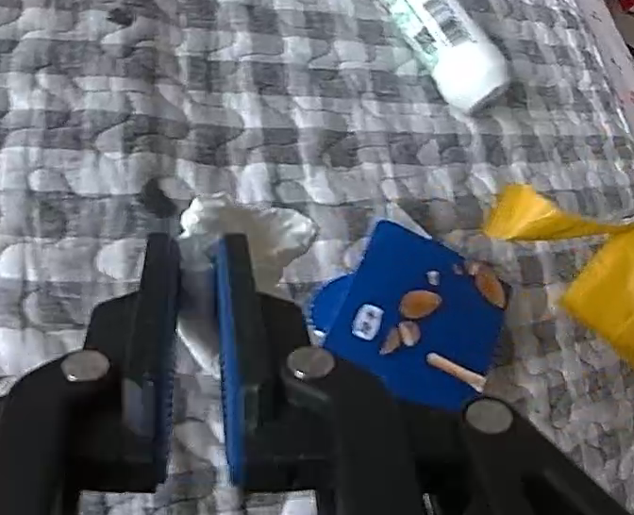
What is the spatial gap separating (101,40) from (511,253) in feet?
0.71

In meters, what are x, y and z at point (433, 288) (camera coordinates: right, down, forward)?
(0.047, 0.014, 0.231)

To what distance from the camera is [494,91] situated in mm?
270

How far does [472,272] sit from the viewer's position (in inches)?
9.45

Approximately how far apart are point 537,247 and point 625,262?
0.09 meters

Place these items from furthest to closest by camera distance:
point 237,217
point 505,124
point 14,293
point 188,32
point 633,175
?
point 633,175, point 505,124, point 188,32, point 14,293, point 237,217

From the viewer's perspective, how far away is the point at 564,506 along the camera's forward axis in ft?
0.20

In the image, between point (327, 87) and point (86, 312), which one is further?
point (327, 87)

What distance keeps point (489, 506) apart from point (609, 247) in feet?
0.57

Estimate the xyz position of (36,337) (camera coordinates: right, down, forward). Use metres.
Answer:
(-0.092, 0.031, 0.179)

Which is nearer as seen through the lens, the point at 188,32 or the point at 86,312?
the point at 86,312

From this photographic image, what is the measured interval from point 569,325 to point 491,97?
12.5 centimetres

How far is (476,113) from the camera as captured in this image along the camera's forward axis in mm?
300

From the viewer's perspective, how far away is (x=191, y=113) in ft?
0.75

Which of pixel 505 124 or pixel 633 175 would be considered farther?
pixel 633 175

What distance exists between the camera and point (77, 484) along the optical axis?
65mm

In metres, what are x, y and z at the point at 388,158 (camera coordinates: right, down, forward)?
(0.033, -0.044, 0.266)

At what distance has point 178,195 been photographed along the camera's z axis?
21.7 centimetres

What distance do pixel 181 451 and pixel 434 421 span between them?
0.444 feet

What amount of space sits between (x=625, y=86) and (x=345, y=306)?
31.7cm

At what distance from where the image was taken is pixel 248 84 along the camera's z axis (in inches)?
9.70

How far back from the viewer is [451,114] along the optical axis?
0.960ft

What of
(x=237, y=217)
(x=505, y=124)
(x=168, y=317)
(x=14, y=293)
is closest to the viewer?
(x=168, y=317)
